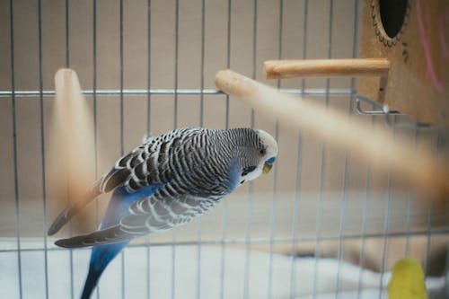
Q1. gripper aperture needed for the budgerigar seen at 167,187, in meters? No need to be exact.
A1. 0.04 m

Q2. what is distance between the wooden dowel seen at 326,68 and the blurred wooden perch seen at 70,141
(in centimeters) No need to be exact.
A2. 13 cm

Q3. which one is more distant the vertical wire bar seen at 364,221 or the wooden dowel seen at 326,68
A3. The vertical wire bar

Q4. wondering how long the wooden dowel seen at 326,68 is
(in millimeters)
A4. 61 mm

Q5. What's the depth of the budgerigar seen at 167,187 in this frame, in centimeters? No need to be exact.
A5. 49 cm

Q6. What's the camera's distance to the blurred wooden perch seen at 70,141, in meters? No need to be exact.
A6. 0.49 m

